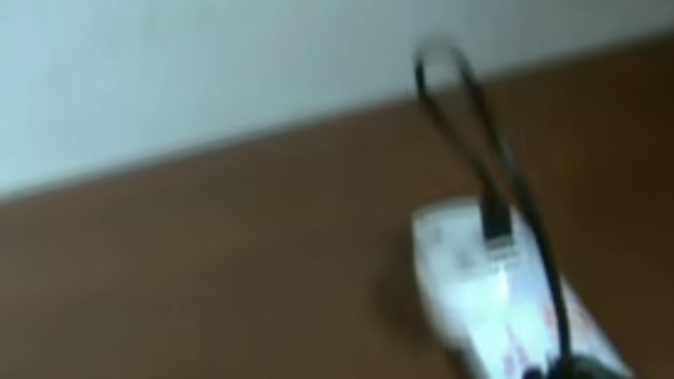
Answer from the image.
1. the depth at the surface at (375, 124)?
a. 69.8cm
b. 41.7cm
a.
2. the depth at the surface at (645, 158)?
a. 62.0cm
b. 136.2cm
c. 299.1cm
a.
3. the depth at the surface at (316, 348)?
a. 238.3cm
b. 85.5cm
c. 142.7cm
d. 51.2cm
d.
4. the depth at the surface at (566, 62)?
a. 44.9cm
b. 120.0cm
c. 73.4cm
c.
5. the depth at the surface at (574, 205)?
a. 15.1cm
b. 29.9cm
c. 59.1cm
c.
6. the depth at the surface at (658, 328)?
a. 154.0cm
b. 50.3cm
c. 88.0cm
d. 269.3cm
b.
